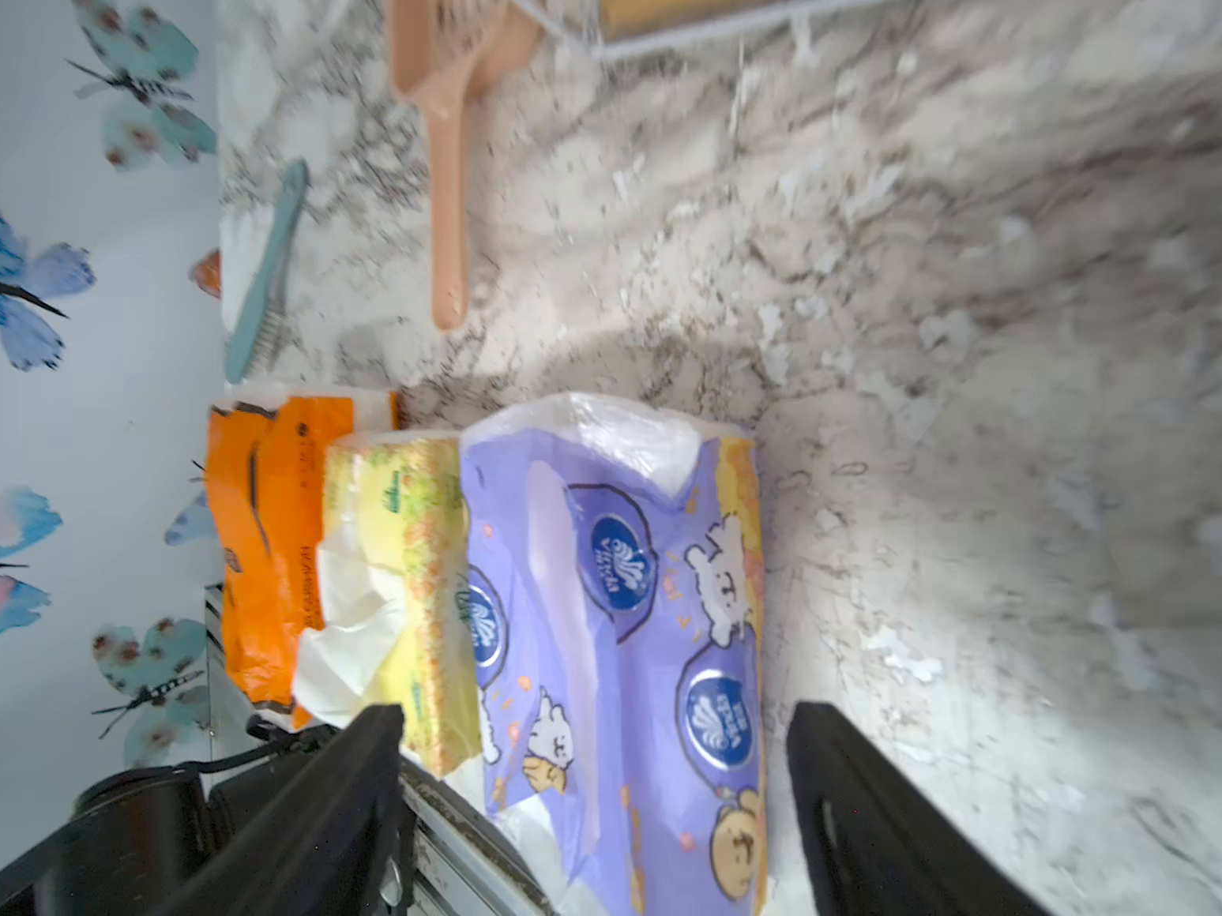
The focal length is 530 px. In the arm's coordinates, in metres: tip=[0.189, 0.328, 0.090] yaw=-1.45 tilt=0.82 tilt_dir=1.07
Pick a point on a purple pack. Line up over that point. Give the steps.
Purple pack: pixel (607, 489)
Where the gripper would land: (704, 661)
Gap right in the image ≈ -0.022 m
Gap up in the image ≈ 0.038 m
Image right, in the arm's axes = (cos(yaw), sin(yaw)) = (cos(-1.45), sin(-1.45)) = (0.121, -0.993)
Image up, in the arm's axes = (-sin(yaw), cos(yaw)) = (0.993, 0.121)
Move = gap right · image right + gap up · image up = -0.022 · (0.121, -0.993) + 0.038 · (0.993, 0.121) = (0.035, 0.026) m
Target = tip + move = (0.189, 0.328) + (0.035, 0.026) = (0.224, 0.354) m
Distance to move = √(0.035² + 0.026²) = 0.044 m
Lined up to begin with (within 0.02 m)? 0.044 ≥ 0.02, so no
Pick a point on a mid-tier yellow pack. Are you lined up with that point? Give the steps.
Mid-tier yellow pack: pixel (391, 651)
Where the gripper would land: (704, 661)
Gap right in the image ≈ -0.130 m
Gap up in the image ≈ -0.030 m
Image right, in the arm's axes = (cos(yaw), sin(yaw)) = (cos(-1.45), sin(-1.45)) = (0.121, -0.993)
Image up, in the arm's axes = (-sin(yaw), cos(yaw)) = (0.993, 0.121)
Move = gap right · image right + gap up · image up = -0.130 · (0.121, -0.993) + (-0.030) · (0.993, 0.121) = (-0.046, 0.125) m
Target = tip + move = (0.189, 0.328) + (-0.046, 0.125) = (0.143, 0.453) m
Distance to move = √((-0.046)² + 0.125²) = 0.133 m
Lined up (within 0.02 m)? 0.133 ≥ 0.02, so no
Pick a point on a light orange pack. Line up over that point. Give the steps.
Light orange pack: pixel (275, 430)
Where the gripper would land: (704, 661)
Gap right in the image ≈ -0.211 m
Gap up in the image ≈ 0.050 m
Image right, in the arm's axes = (cos(yaw), sin(yaw)) = (cos(-1.45), sin(-1.45)) = (0.121, -0.993)
Image up, in the arm's axes = (-sin(yaw), cos(yaw)) = (0.993, 0.121)
Move = gap right · image right + gap up · image up = -0.211 · (0.121, -0.993) + 0.050 · (0.993, 0.121) = (0.024, 0.216) m
Target = tip + move = (0.189, 0.328) + (0.024, 0.216) = (0.213, 0.544) m
Distance to move = √(0.024² + 0.216²) = 0.217 m
Lined up to begin with (within 0.02 m)? 0.217 ≥ 0.02, so no
